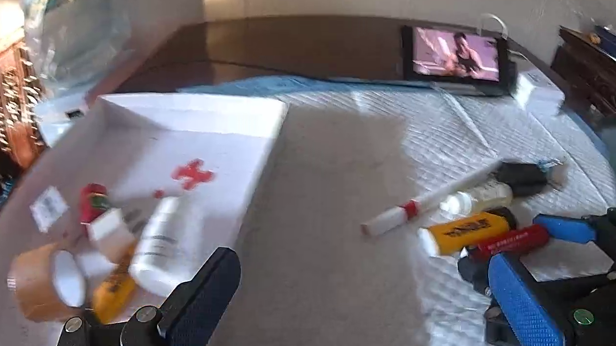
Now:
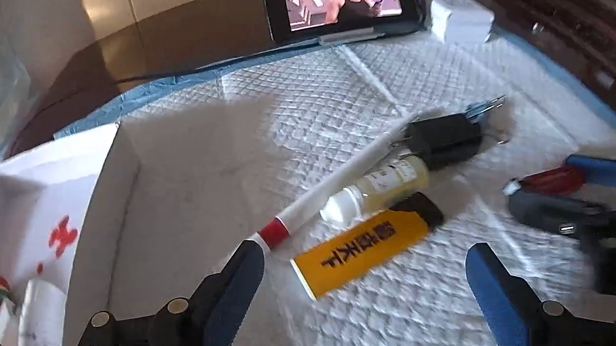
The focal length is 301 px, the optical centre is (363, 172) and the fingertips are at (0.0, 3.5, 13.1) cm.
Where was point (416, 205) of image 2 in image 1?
[504, 214]
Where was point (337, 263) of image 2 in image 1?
[455, 235]
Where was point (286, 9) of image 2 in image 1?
[412, 53]
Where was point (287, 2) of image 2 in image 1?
[414, 48]
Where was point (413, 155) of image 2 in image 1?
[504, 182]
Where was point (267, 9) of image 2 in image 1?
[402, 51]
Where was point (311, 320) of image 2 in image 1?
[429, 271]
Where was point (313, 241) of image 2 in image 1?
[433, 222]
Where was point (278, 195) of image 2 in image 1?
[409, 188]
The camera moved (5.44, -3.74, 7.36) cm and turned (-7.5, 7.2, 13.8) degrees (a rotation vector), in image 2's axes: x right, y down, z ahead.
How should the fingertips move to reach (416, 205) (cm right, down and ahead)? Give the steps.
In image 1: (504, 214)
Lens distortion: large, but it mostly cancels out here
Corrected for the turn = (504, 214) rotated by (7.5, -7.2, -13.8) degrees = (461, 145)
Parallax in y = 145 - 205 = -60 px
Pixels from centre = 145 - 172 = -27 px
Depth = (focal length * move down - pixels from centre * move ahead) / parallax = (301 * (-3.74) - (-27) * 7.36) / (-60) = (-1125.74 - (-198.72)) / (-60) = -927.02 / (-60) = 15.5 cm
Right of the camera = (x - centre x) * depth / focal length = (416 - 363) * 15.5 / 301 = 2.7 cm
Down from the camera = (y - centre y) * depth / focal length = (205 - 172) * 15.5 / 301 = 1.7 cm
Offset = (right, down, depth) - fingertips = (2.7, 1.7, 15.5) - (0.0, 3.5, 13.1) = (2.7, -1.8, 2.4) cm
Between the fingers? no
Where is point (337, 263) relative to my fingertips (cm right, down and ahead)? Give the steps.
In image 1: (455, 235)
Lens distortion: small
Corrected for the turn = (455, 235) rotated by (7.5, -7.2, -13.8) degrees = (421, 176)
Parallax in y = 176 - 263 = -87 px
Pixels from centre = 176 - 172 = 4 px
Depth = (focal length * move down - pixels from centre * move ahead) / parallax = (301 * (-3.74) - 4 * 7.36) / (-87) = (-1125.74 - 29.44) / (-87) = -1155.18 / (-87) = 13.3 cm
Right of the camera = (x - centre x) * depth / focal length = (337 - 363) * 13.3 / 301 = -1.1 cm
Down from the camera = (y - centre y) * depth / focal length = (263 - 172) * 13.3 / 301 = 4.0 cm
Offset = (right, down, depth) - fingertips = (-1.1, 4.0, 13.3) - (0.0, 3.5, 13.1) = (-1.1, 0.5, 0.2) cm
Between the fingers? yes
